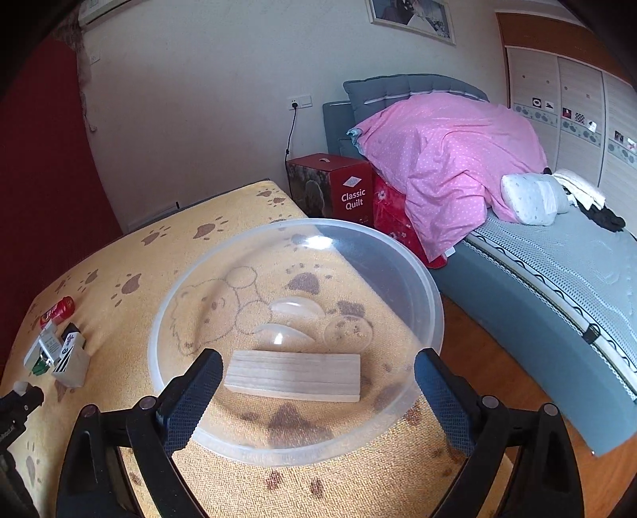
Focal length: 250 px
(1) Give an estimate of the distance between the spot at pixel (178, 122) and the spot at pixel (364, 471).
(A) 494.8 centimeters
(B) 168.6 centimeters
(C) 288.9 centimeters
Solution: B
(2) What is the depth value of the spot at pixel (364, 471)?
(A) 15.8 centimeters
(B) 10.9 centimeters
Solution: B
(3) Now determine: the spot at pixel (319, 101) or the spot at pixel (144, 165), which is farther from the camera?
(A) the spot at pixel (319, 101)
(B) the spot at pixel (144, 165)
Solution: A
